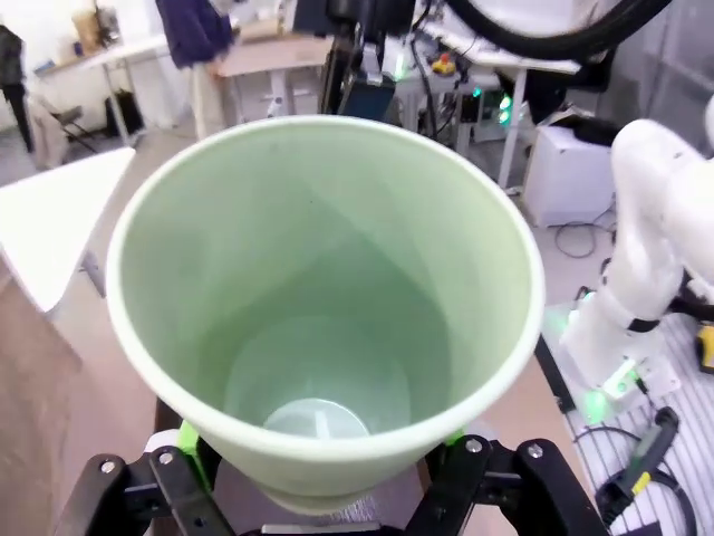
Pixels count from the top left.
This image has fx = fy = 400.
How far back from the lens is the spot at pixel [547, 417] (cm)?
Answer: ~40.3 cm.
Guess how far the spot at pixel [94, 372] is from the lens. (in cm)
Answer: ~46.4 cm.
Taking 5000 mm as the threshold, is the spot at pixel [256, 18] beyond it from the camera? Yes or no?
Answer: No.
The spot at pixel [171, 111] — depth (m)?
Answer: ~3.091 m.
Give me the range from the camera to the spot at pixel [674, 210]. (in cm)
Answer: ~33.5 cm.
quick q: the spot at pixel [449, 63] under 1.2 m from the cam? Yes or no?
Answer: No.
